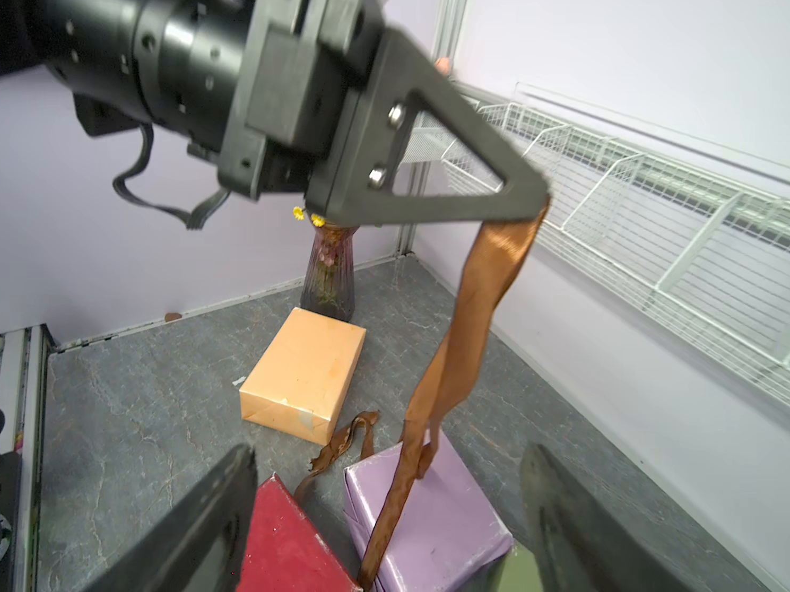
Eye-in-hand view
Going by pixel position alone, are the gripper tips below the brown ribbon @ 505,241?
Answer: Yes.
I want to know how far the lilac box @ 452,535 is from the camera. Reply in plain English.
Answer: Somewhere near 367 mm.
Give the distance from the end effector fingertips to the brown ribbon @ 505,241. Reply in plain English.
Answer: approx 76 mm
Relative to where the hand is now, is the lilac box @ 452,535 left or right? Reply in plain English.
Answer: From what I can see, right.
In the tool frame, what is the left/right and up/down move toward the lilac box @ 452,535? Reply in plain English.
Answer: Move 67 mm to the right and 309 mm down.
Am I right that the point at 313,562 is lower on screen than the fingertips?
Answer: Yes.
